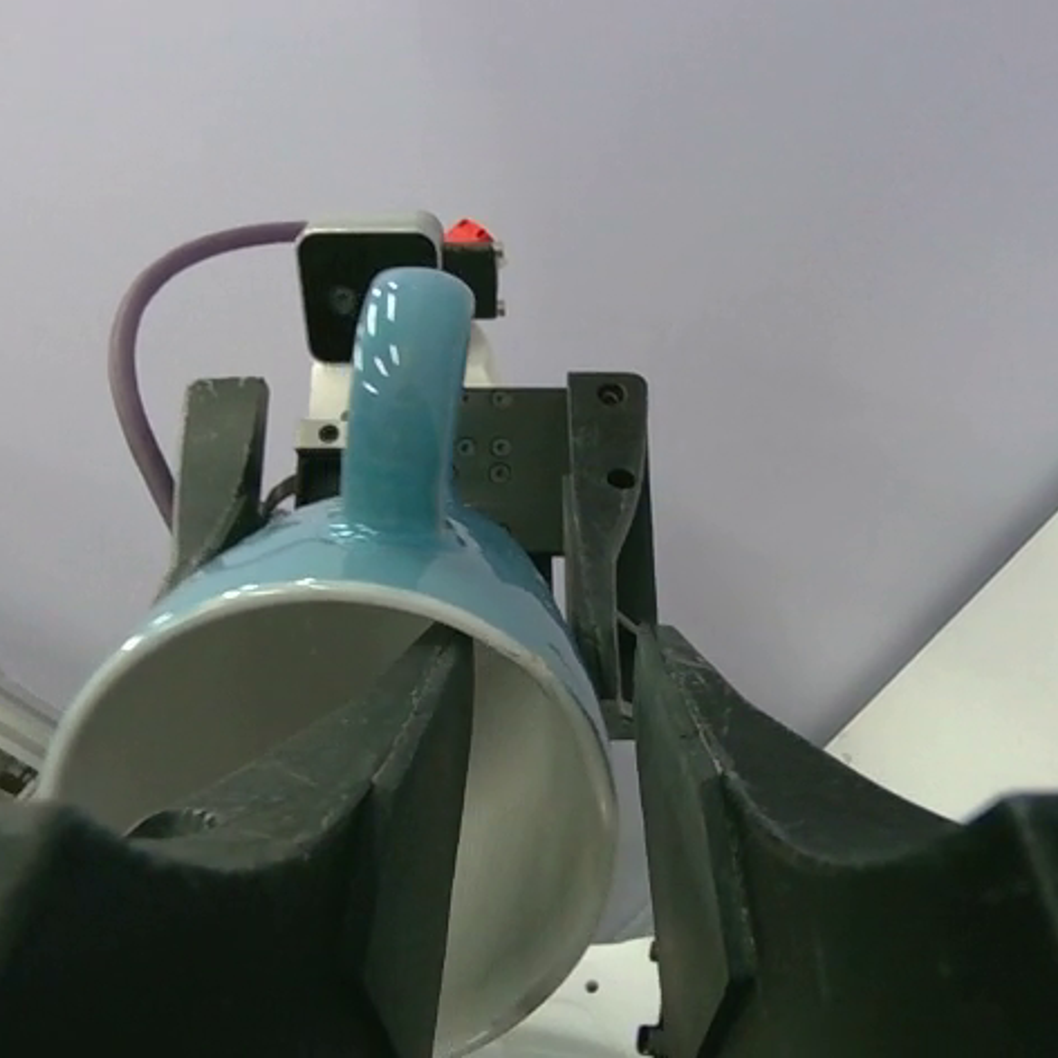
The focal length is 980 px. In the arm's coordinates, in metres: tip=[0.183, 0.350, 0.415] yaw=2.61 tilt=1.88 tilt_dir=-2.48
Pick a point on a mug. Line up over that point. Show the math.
Mug: pixel (429, 548)
Spot straight below the gripper: (551, 637)
Error right in the image ~ -0.002 m
Error up in the image ~ 0.001 m
Image right, in the arm's axes = (cos(yaw), sin(yaw)) = (cos(2.61), sin(2.61)) = (-0.862, 0.507)
Image up, in the arm's axes = (-sin(yaw), cos(yaw)) = (-0.507, -0.862)
Move = error right * image right + error up * image up = -0.002 * (-0.862, 0.507) + 0.001 * (-0.507, -0.862) = (0.001, -0.002) m
Goal = tip + move = (0.183, 0.350) + (0.001, -0.002) = (0.184, 0.348) m
Length of the move = sqrt(0.001**2 + (-0.002)**2) = 0.002 m
Already lined up (within 0.02 m)? 0.002 < 0.02, so yes
